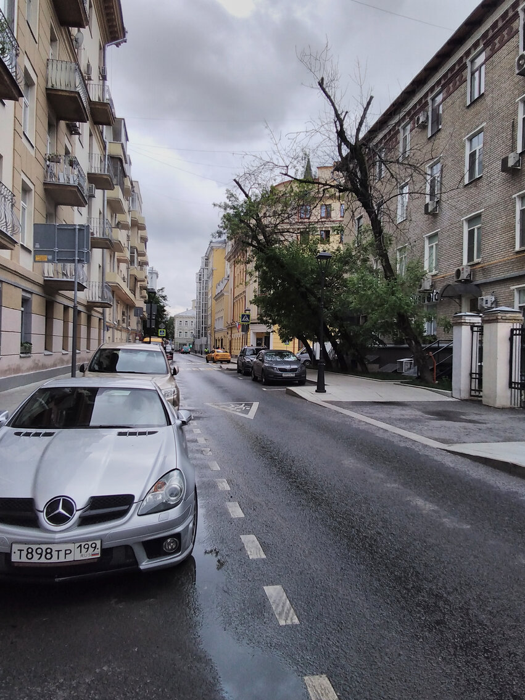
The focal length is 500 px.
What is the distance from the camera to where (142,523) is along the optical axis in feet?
10.4

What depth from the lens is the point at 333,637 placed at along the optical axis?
2811 mm

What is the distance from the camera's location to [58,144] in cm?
1997

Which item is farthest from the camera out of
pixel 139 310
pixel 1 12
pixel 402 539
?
pixel 139 310

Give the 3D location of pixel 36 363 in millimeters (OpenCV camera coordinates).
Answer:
(-7750, 471, 17182)

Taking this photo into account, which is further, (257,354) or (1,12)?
(257,354)

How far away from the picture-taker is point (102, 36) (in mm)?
28784

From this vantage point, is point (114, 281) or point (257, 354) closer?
point (257, 354)

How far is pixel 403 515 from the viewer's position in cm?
495

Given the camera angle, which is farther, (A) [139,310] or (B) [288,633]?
(A) [139,310]

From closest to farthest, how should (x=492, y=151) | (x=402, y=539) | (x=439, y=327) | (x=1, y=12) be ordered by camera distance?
(x=402, y=539) → (x=1, y=12) → (x=492, y=151) → (x=439, y=327)

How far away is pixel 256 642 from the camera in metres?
2.74

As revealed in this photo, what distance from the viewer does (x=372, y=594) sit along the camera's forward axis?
3.34 m

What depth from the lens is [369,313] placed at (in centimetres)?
1768

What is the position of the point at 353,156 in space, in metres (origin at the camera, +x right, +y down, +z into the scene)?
(3.20, -6.81, 17.49)

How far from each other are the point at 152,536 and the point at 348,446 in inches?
220

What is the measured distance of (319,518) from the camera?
4821 mm

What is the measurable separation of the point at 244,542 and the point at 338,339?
22.8 meters

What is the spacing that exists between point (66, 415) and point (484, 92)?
20.8 meters

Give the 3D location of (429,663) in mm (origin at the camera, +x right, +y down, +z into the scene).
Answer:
(867, 1631, 2601)

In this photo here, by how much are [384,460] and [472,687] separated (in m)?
4.97

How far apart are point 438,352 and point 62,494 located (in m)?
19.8

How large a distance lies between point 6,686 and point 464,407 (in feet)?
42.0
